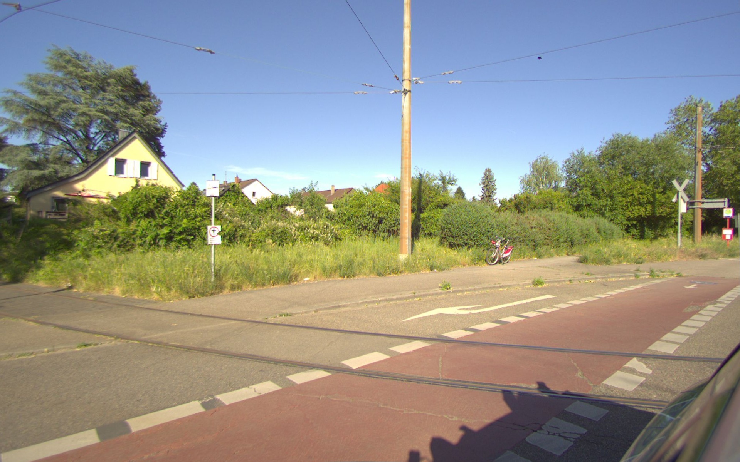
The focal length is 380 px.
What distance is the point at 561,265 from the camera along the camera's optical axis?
15495mm

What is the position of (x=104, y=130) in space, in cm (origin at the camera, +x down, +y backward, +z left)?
(-858, -3540, 2409)

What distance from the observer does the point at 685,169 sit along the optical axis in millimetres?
31841

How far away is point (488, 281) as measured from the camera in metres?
10.8

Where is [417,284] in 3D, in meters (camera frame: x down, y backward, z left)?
(1.45, -9.96, -1.38)

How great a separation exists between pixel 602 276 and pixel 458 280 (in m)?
5.56

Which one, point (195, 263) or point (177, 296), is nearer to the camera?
point (177, 296)

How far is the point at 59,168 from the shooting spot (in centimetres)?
3611

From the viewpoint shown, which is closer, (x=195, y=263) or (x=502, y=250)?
(x=195, y=263)

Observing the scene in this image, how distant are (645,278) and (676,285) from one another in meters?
2.05

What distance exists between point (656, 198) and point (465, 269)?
28099mm

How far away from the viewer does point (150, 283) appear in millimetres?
8256

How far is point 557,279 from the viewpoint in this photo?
11582 mm

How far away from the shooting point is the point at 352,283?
9.74 meters

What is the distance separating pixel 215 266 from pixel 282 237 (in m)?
5.23

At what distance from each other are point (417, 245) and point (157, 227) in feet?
31.6

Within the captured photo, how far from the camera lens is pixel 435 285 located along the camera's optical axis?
9942 mm

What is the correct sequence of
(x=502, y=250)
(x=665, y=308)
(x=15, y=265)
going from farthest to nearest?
(x=502, y=250)
(x=15, y=265)
(x=665, y=308)

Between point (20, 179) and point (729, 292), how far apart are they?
44.5 metres

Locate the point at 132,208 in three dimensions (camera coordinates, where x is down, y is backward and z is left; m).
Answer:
(-0.54, -12.02, 7.32)

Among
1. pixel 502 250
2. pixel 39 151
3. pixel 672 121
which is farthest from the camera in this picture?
pixel 672 121

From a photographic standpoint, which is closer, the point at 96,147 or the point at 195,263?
the point at 195,263

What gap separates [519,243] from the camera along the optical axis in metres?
17.9
